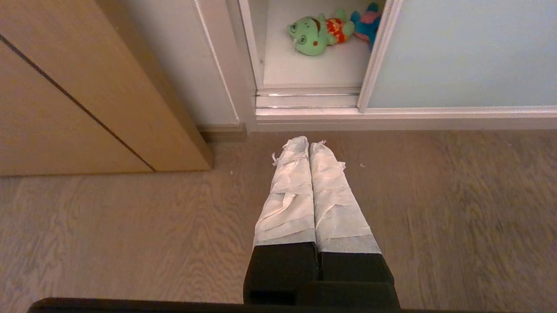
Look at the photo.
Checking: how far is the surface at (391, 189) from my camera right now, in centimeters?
74.4 cm
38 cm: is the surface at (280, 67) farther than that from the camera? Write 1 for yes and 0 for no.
1
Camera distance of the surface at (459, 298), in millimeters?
624 mm
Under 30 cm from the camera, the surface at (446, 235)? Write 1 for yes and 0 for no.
0
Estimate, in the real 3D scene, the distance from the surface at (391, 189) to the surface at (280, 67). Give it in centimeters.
46.7 cm
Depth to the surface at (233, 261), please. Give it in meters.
0.694 m
